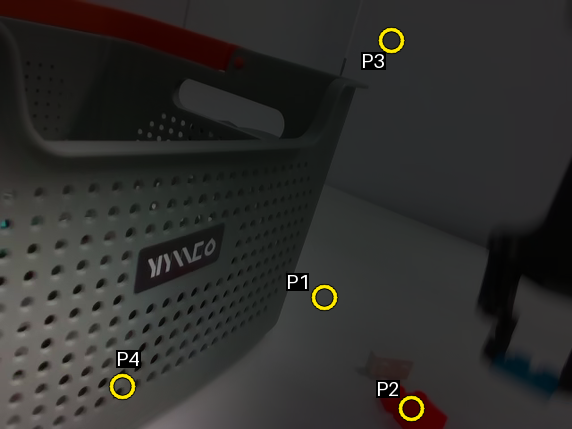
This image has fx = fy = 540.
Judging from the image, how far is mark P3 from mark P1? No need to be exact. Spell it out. fifty centimetres
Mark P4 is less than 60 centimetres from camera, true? yes
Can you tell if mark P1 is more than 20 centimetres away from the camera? yes
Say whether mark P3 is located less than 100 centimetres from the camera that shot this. yes
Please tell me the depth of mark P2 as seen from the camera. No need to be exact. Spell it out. thirty-five centimetres
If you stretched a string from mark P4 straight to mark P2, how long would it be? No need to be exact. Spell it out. nineteen centimetres
